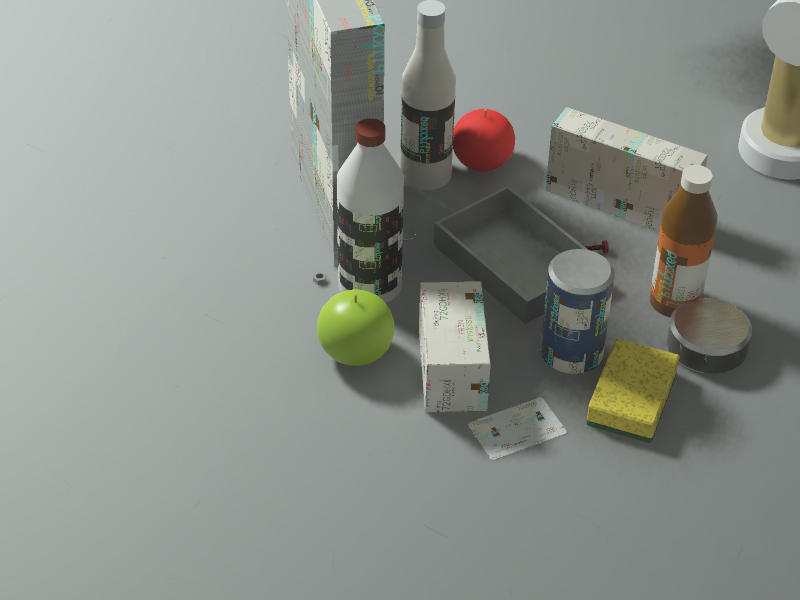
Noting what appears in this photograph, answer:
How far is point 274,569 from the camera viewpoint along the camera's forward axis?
1.59 metres

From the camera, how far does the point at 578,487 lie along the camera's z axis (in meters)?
1.67

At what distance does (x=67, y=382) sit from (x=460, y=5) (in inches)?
31.56

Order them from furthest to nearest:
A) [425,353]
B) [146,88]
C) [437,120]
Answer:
[146,88]
[437,120]
[425,353]

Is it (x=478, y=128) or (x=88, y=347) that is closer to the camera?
(x=88, y=347)

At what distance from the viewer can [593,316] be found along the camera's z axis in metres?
1.72

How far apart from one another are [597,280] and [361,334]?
242mm

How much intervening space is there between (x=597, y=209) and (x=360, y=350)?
1.250 ft

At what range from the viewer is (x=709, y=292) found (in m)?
1.87

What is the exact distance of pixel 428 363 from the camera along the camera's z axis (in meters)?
1.69

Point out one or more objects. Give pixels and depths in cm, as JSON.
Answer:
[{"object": "can", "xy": [709, 335], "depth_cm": 177.3}, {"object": "tray", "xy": [505, 249], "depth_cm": 191.0}]

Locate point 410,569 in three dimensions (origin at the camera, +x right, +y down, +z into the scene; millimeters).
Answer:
(10, 250, 1596)

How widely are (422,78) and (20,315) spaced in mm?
503

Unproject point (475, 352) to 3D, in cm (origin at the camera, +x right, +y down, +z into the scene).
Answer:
(7.5, 5.2, 170.2)

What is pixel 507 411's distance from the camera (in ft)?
5.70

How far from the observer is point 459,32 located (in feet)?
7.25

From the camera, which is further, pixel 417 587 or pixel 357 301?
pixel 357 301

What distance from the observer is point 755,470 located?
168.9cm
